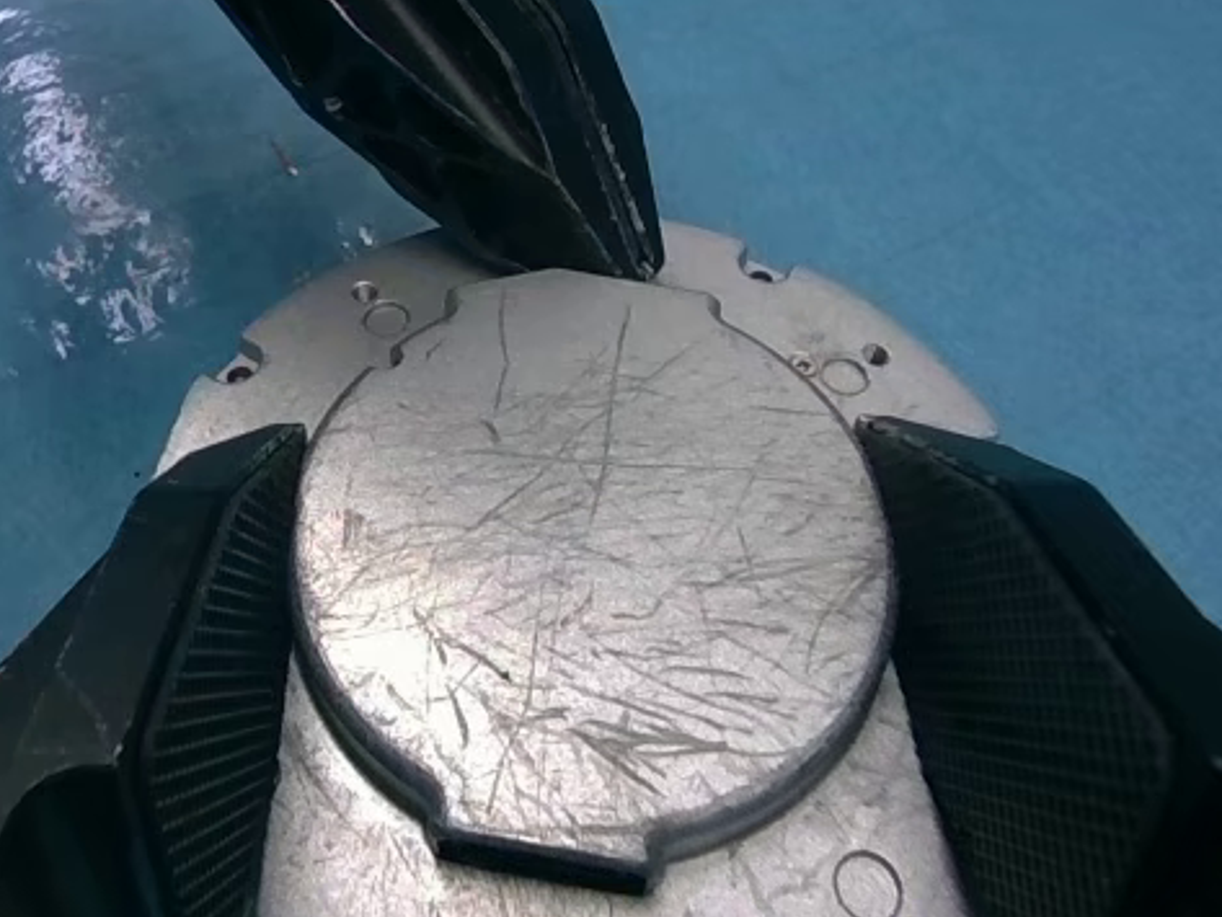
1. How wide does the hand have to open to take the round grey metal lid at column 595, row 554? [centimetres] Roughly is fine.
I'd estimate 5 cm.
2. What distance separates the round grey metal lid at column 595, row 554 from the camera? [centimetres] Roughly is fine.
It's about 9 cm away.
